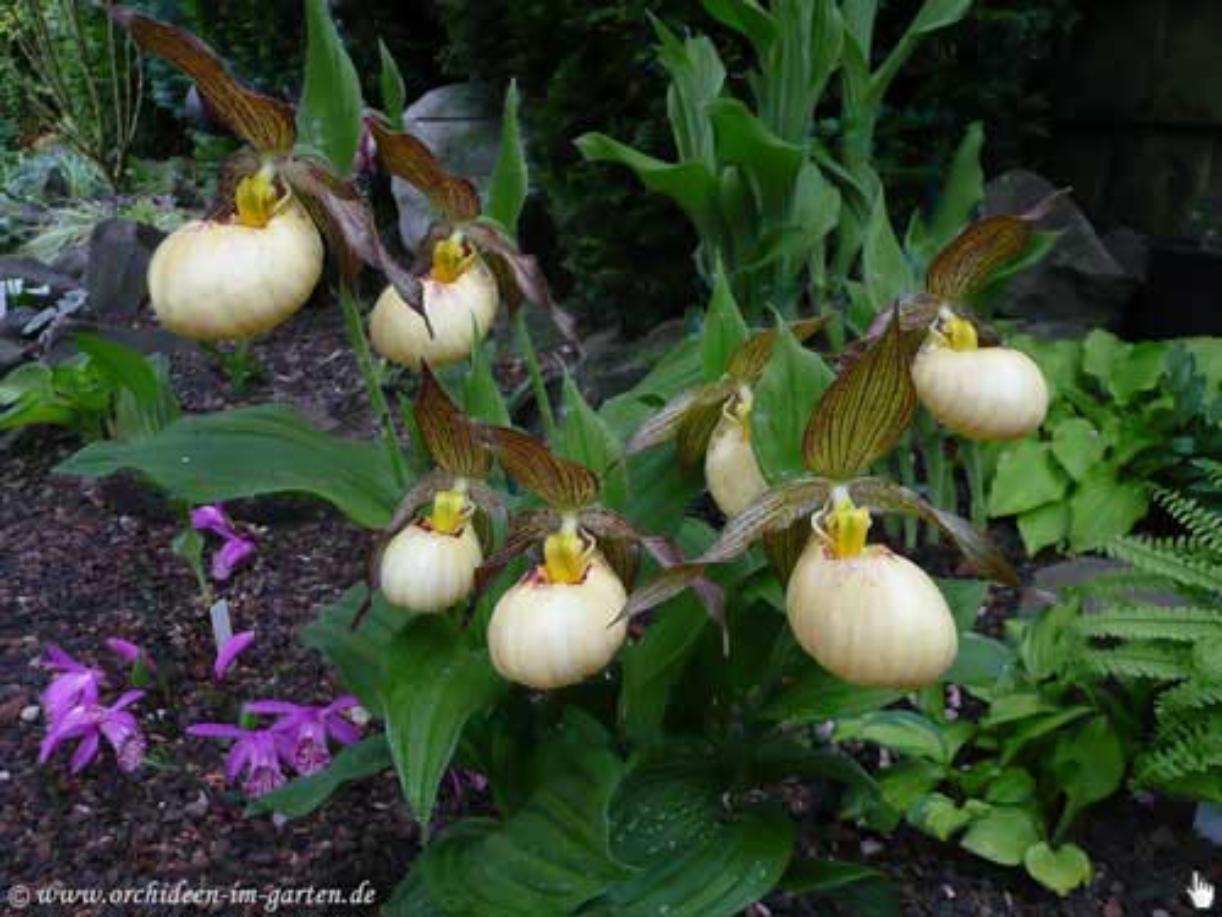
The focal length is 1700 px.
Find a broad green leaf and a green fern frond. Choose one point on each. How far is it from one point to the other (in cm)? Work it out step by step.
Broad green leaf: at (252, 463), depth ≈ 83.9 cm
Green fern frond: at (1140, 661), depth ≈ 97.7 cm
Gap in the image plane ≈ 49.3 cm
Depth gap = 97.7 - 83.9 = 13.8 cm
Total distance = √(gap in the image plane² + depth gap²) = √(49.3² + 13.8²) = 51.2 cm
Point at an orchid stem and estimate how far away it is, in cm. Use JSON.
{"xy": [375, 385], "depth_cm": 85.6}
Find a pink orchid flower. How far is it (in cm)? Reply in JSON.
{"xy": [309, 729], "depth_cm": 98.2}
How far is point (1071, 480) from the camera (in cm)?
130.1
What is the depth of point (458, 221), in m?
0.839
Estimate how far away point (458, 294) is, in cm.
83.2
